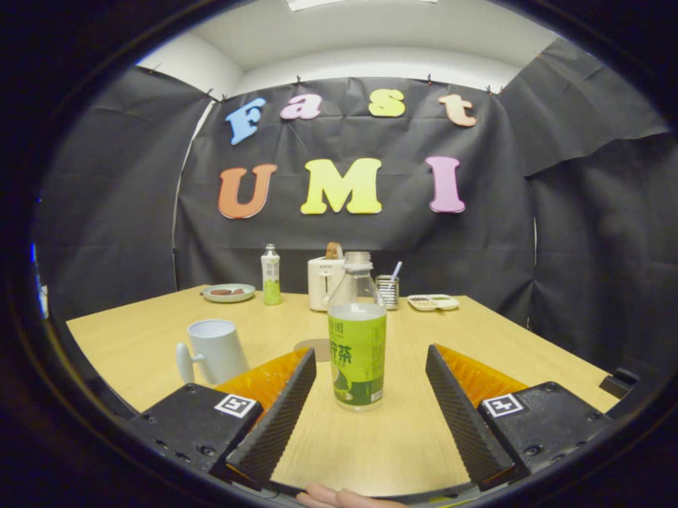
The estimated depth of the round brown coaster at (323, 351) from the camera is 38.5 cm.
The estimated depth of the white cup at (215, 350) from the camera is 24.1 cm.
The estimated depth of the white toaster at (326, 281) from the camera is 63.2 cm.
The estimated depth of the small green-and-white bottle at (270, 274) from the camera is 70.7 cm.
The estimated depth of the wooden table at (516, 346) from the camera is 29.8 cm.
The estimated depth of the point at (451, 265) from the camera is 86.1 cm.
